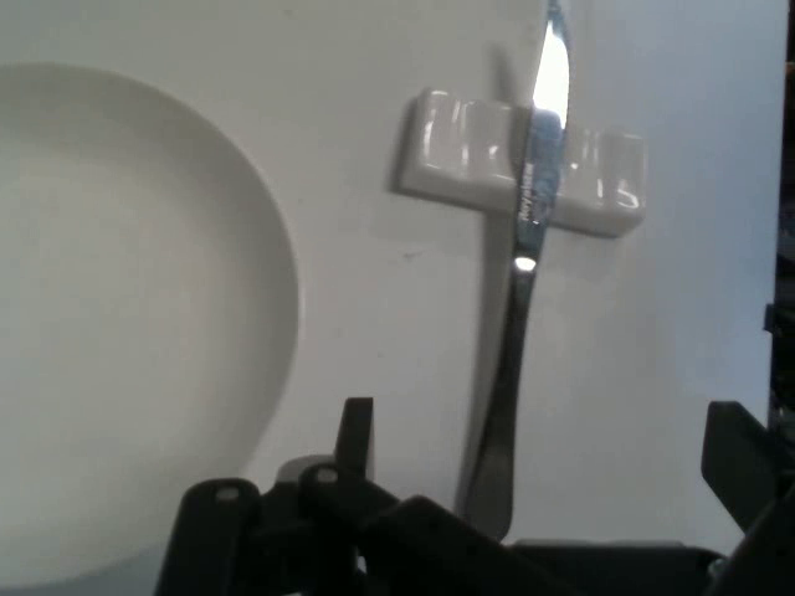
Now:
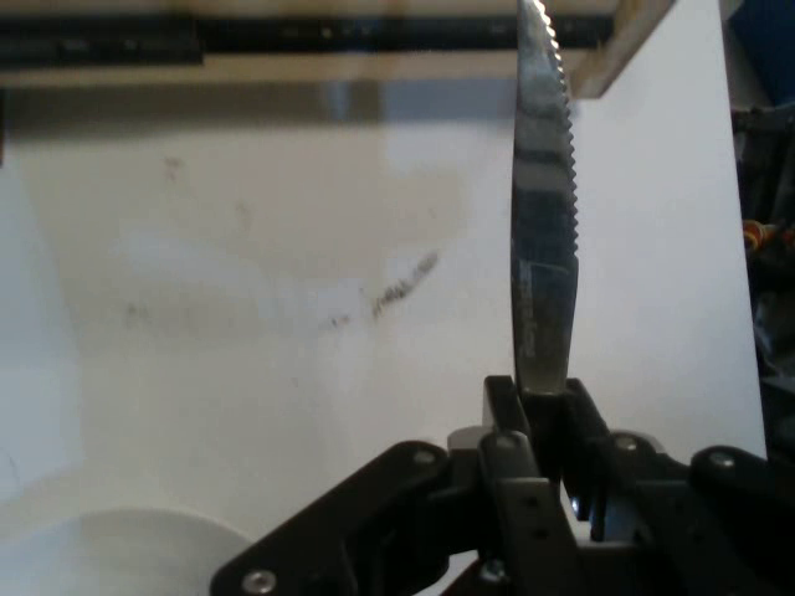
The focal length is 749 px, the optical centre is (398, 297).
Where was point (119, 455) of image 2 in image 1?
[84, 52]
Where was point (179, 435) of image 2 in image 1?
[152, 45]
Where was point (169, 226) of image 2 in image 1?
out of view
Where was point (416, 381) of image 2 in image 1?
[421, 45]
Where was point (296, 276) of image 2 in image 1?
out of view
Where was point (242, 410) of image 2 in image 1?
[226, 34]
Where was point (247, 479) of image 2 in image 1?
[223, 106]
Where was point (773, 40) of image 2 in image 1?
out of view
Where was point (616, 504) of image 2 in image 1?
on the gripper
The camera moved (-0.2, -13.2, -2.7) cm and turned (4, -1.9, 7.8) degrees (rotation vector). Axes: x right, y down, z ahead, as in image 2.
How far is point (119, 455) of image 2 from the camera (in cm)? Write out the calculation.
Match in image 1: (84, 52)
Lens distortion: small
With the camera's turn undone = (84, 52) rotated by (-4, 1.9, -7.8) degrees = (92, 153)
Disparity in y = 153 - 455 = -302 px
Pixels from centre = 153 - 297 = -144 px
Depth = (focal length * move down - pixels from centre * move ahead) / disparity = (749 * (-13.2) - (-144) * (-2.7)) / (-302) = (-9886.8 - 388.8) / (-302) = -10275.6 / (-302) = 34.0 cm
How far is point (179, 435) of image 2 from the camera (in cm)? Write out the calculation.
Match in image 1: (152, 45)
Lens distortion: small
With the camera's turn undone = (152, 45) rotated by (-4, 1.9, -7.8) degrees = (156, 137)
Disparity in y = 137 - 435 = -298 px
Pixels from centre = 137 - 297 = -160 px
Depth = (focal length * move down - pixels from centre * move ahead) / disparity = (749 * (-13.2) - (-160) * (-2.7)) / (-298) = (-9886.8 - 432) / (-298) = -10318.8 / (-298) = 34.6 cm
